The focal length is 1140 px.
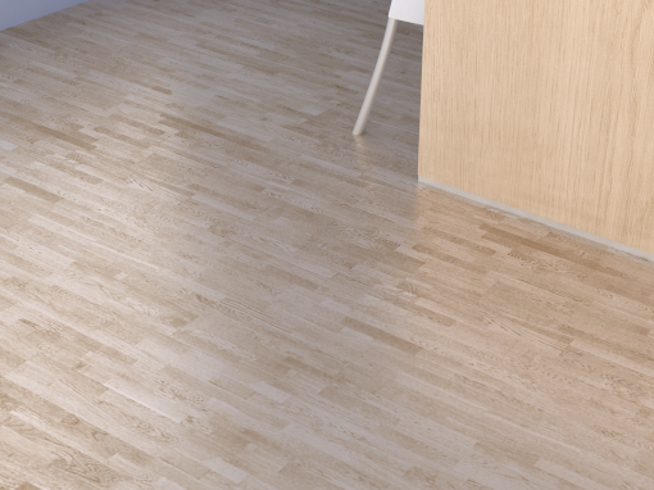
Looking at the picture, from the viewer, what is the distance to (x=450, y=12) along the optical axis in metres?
2.73

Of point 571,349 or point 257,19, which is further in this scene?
point 257,19

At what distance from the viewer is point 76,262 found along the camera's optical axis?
268 centimetres

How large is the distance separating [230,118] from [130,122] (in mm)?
283

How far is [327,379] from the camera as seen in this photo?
7.54ft

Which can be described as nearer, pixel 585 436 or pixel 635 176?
pixel 585 436

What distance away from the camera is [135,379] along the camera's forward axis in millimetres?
2308

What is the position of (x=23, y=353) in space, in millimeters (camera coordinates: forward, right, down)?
(2385, -614, 221)

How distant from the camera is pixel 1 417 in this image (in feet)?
7.26

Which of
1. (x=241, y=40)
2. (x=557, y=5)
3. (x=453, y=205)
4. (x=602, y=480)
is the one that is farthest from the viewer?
(x=241, y=40)

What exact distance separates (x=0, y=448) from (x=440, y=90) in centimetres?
136

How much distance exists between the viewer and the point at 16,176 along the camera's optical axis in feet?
9.98

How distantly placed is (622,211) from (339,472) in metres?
1.03

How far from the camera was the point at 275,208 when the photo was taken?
289 cm

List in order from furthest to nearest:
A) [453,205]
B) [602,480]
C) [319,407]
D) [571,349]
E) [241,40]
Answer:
1. [241,40]
2. [453,205]
3. [571,349]
4. [319,407]
5. [602,480]

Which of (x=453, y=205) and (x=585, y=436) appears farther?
(x=453, y=205)

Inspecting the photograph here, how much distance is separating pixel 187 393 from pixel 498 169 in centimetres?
102

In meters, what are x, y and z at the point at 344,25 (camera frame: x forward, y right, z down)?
(4.01, 0.06, -0.77)

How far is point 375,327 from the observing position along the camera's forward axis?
2.45 m

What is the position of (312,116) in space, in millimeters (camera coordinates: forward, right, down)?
(3365, -42, -379)

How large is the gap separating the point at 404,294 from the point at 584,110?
60 cm

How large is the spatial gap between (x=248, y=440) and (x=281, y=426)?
71 millimetres

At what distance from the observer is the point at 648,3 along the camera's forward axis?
94.5 inches
